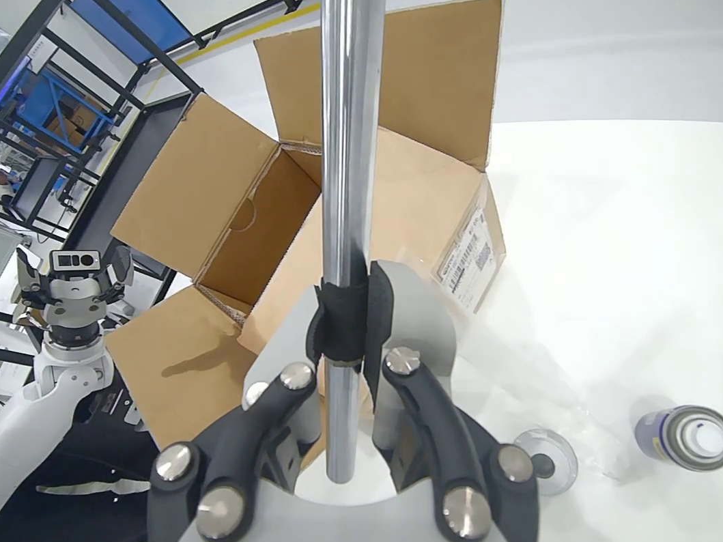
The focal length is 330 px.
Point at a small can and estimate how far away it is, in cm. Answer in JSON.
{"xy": [684, 433], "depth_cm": 20.7}
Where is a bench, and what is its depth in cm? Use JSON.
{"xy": [648, 252], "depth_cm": 33.5}
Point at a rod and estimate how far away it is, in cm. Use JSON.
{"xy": [348, 83], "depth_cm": 8.2}
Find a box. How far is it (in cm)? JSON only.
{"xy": [240, 235], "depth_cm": 47.6}
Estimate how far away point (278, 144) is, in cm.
46.8
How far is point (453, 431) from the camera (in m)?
0.070
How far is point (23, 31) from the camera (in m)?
0.604
